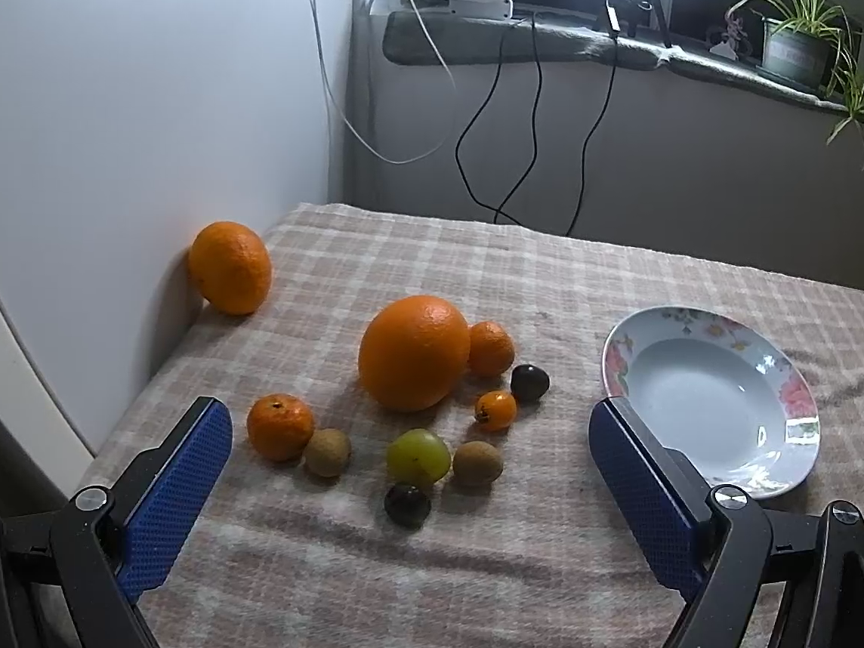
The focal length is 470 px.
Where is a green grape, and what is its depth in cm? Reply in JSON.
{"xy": [417, 459], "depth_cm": 22.8}
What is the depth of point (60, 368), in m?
0.220
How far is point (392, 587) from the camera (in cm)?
18.7
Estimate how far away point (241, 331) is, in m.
0.338
